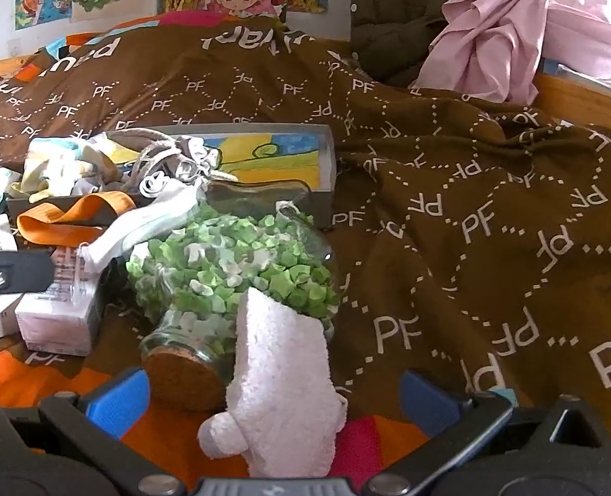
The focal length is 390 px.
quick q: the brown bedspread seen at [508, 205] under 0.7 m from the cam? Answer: Yes
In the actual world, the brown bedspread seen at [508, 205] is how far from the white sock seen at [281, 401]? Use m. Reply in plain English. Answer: Around 0.219 m.
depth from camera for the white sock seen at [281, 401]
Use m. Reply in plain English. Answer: The camera is 0.162 m from the white sock seen at [281, 401].
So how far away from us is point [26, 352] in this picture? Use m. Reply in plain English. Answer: Its depth is about 0.214 m.
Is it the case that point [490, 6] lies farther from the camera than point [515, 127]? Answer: Yes
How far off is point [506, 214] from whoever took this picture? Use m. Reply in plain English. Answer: The depth is 0.263 m.
